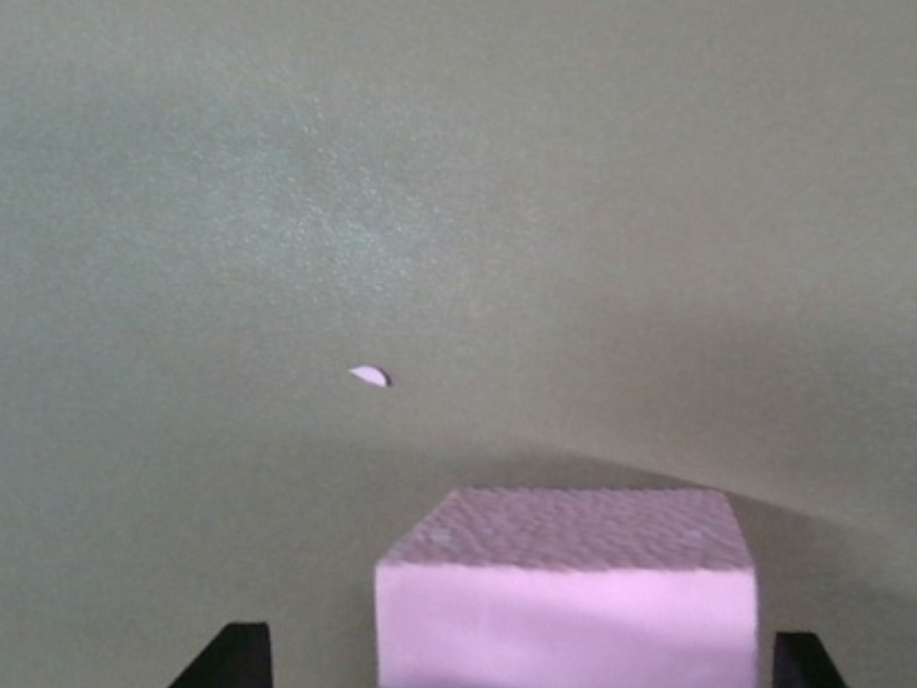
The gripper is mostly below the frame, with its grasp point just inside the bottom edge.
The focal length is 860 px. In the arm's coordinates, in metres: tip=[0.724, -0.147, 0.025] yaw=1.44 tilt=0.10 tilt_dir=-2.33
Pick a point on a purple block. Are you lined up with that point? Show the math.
Purple block: at (566, 629)
Spot straight below the gripper: (522, 674)
Offset right in the image ~ 0.012 m
Offset up in the image ~ 0.020 m
Image right, in the arm's axes = (cos(yaw), sin(yaw)) = (cos(1.44), sin(1.44)) = (0.130, 0.991)
Image up, in the arm's axes = (-sin(yaw), cos(yaw)) = (-0.991, 0.130)
Move = offset right * image right + offset up * image up = 0.012 * (0.130, 0.991) + 0.020 * (-0.991, 0.130) = (-0.018, 0.014) m
New position = tip + move = (0.724, -0.147) + (-0.018, 0.014) = (0.706, -0.133) m
Distance to move = sqrt((-0.018)**2 + 0.014**2) = 0.023 m
Lined up (within 0.02 m)? 0.023 >= 0.02, so no
